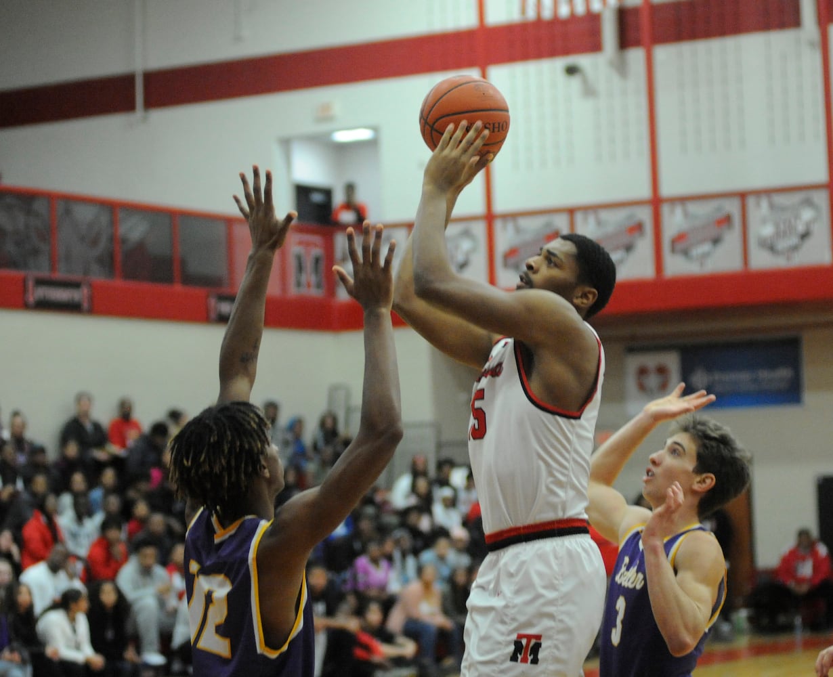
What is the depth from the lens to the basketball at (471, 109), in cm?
395.9
